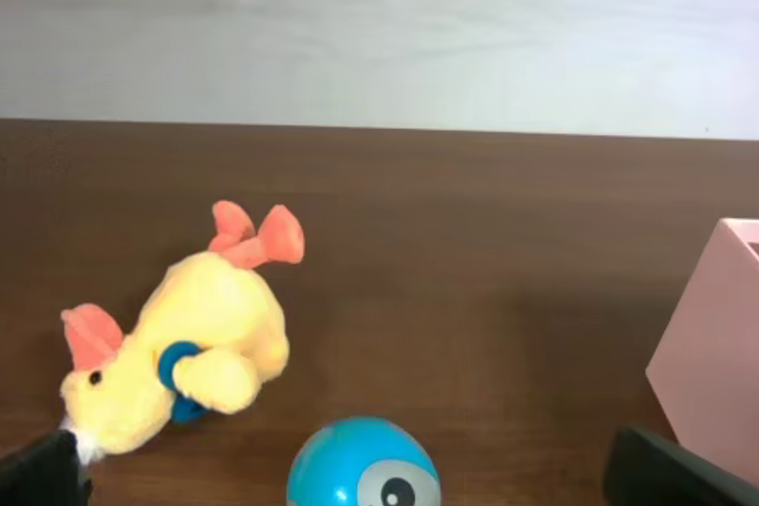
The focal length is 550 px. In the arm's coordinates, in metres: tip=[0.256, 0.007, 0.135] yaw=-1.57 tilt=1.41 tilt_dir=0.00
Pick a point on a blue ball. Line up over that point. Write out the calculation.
Blue ball: at (361, 498)
Spot straight below the gripper: below the image
Offset right in the image ≈ 0.006 m
Offset up in the image ≈ 0.048 m
Image right, in the arm's axes = (cos(yaw), sin(yaw)) = (cos(-1.57), sin(-1.57)) = (0.001, -1.000)
Image up, in the arm's axes = (-sin(yaw), cos(yaw)) = (1.000, 0.001)
Move = offset right · image right + offset up · image up = 0.006 · (0.001, -1.000) + 0.048 · (1.000, 0.001) = (0.048, -0.006) m
Goal = tip + move = (0.256, 0.007) + (0.048, -0.006) = (0.304, 0.001) m
Distance to move = √(0.048² + (-0.006)²) = 0.048 m
Already lined up (within 0.02 m)? 0.048 ≥ 0.02, so no
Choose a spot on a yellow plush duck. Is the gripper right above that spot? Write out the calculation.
Yellow plush duck: at (204, 349)
Spot straight below the gripper: below the image
Offset right in the image ≈ -0.068 m
Offset up in the image ≈ 0.130 m
Image right, in the arm's axes = (cos(yaw), sin(yaw)) = (cos(-1.57), sin(-1.57)) = (0.001, -1.000)
Image up, in the arm's axes = (-sin(yaw), cos(yaw)) = (1.000, 0.001)
Move = offset right · image right + offset up · image up = -0.068 · (0.001, -1.000) + 0.130 · (1.000, 0.001) = (0.130, 0.068) m
Goal = tip + move = (0.256, 0.007) + (0.130, 0.068) = (0.386, 0.075) m
Distance to move = √(0.130² + 0.068²) = 0.147 m
Lined up (within 0.02 m)? 0.147 ≥ 0.02, so no
